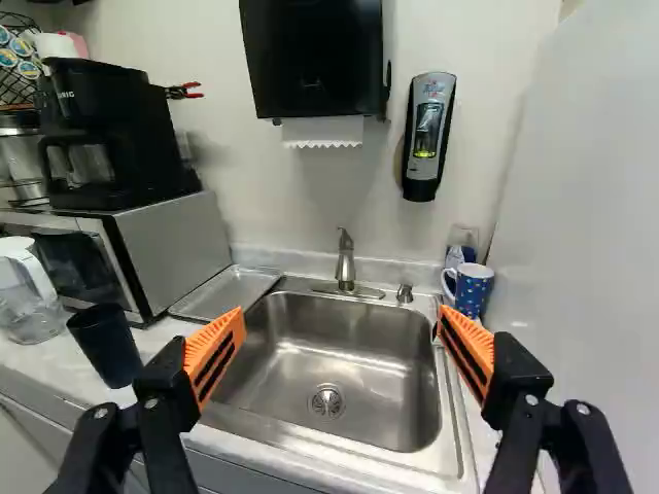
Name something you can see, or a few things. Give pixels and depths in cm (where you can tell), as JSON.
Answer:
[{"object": "pitcher", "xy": [28, 292]}, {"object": "sink", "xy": [392, 391], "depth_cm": 71.7}, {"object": "tray", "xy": [223, 290], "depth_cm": 86.3}, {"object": "tap", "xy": [346, 263], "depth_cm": 80.5}, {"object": "dark cup", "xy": [106, 345], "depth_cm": 46.9}, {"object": "small bottle", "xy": [461, 242], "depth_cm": 73.7}]

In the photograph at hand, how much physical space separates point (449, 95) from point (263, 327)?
83.2 cm

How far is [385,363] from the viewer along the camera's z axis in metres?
0.793

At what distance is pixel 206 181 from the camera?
0.927 m

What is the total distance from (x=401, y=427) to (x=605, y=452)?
647 mm

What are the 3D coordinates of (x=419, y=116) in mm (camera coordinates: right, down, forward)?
(195, -339, 589)

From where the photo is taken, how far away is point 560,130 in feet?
1.341

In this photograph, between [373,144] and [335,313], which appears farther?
[335,313]

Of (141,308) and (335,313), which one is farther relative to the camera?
(335,313)

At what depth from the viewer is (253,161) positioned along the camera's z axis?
0.848 m

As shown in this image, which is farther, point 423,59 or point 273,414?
point 273,414

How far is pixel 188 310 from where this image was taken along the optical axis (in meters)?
0.752

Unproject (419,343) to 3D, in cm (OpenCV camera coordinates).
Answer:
(23.2, 24.5, 70.3)

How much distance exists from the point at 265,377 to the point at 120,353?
396 millimetres

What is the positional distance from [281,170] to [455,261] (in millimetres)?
634

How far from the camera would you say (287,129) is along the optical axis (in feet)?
1.948

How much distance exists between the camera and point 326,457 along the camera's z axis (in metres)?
0.393

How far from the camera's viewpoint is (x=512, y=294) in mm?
533
